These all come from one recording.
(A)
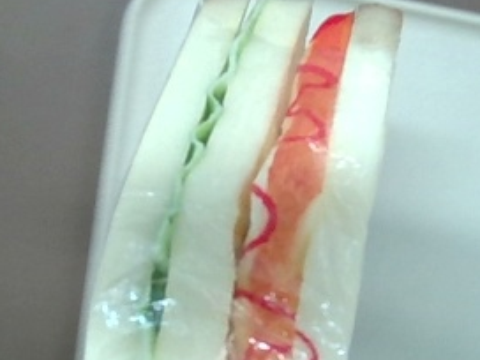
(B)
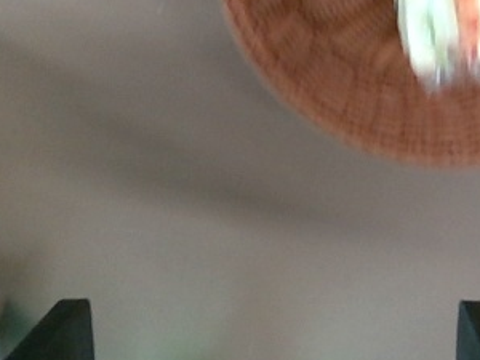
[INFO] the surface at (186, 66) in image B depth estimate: 19.1 inches
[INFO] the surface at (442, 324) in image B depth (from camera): 22.5 inches
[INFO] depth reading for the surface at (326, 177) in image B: 20.2 inches
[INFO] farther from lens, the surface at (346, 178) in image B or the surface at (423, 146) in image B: The surface at (346, 178) in image B
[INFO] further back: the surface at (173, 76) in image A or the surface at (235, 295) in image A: The surface at (173, 76) in image A
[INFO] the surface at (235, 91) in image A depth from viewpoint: 5.1 inches
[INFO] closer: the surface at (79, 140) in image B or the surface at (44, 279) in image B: The surface at (79, 140) in image B
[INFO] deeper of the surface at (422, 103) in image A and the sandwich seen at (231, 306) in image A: The surface at (422, 103) in image A
